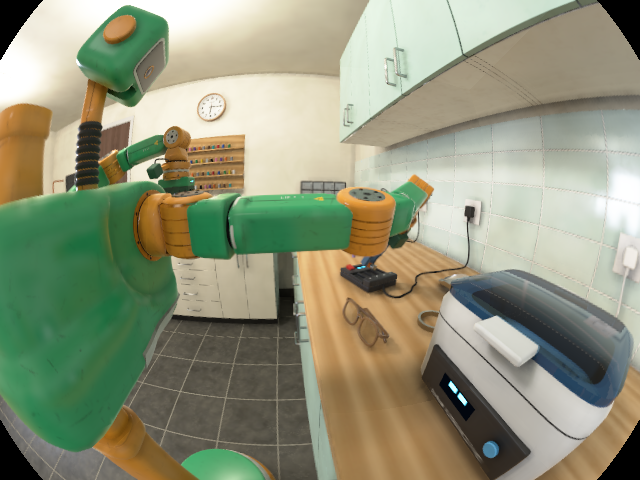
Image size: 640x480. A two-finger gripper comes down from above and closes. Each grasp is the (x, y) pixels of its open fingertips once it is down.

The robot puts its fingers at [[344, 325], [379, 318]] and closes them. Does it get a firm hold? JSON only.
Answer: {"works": true}

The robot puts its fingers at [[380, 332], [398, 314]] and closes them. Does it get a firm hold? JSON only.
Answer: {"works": false, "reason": "finger_hits_object"}

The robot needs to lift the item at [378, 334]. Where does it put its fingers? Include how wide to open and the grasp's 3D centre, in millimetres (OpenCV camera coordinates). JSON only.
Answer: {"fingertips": [[351, 332], [375, 315]], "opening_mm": 75, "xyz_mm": [81, 152, 378]}

